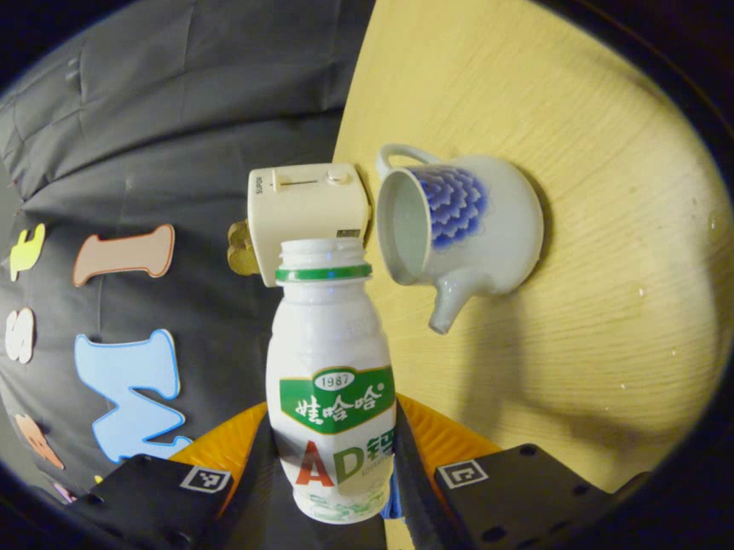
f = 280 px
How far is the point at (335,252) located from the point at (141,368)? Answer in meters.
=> 0.540m
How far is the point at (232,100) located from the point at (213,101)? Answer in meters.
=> 0.054m
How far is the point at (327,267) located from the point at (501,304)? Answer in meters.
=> 0.136m
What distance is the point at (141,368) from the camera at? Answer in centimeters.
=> 36.4cm
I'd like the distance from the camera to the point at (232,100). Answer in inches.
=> 20.6in
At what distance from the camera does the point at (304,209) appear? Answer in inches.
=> 12.6in
